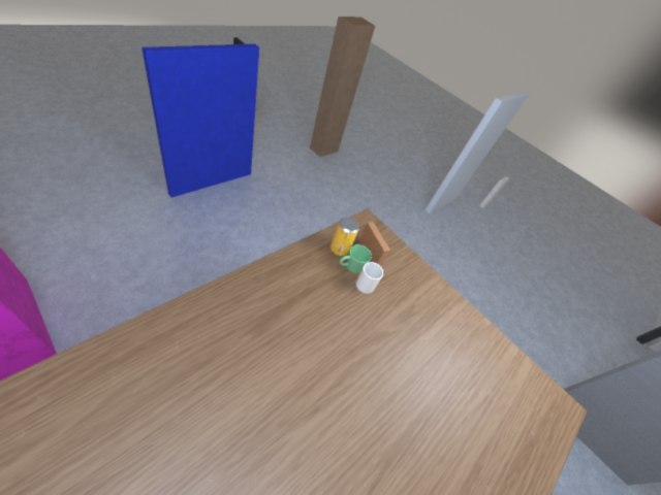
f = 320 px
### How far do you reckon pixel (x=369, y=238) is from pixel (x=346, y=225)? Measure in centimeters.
12.0

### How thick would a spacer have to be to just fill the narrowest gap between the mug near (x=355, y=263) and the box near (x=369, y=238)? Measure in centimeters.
2.8

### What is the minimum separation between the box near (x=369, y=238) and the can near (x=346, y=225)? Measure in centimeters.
5.3

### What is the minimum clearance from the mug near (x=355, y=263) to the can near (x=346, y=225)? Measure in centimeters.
1.2

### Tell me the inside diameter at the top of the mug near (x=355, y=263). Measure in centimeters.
6.8

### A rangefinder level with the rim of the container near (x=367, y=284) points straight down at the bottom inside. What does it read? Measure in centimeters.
7.1

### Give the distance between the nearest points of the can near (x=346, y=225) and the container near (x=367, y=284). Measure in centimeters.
9.2

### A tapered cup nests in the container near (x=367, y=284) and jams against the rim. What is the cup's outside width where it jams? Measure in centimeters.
5.7

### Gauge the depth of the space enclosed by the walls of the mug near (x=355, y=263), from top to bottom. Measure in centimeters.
5.7

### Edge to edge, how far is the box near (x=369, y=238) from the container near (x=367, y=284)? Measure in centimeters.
4.9

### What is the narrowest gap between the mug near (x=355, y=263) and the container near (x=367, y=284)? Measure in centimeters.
1.1

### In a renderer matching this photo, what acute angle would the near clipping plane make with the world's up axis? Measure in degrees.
48

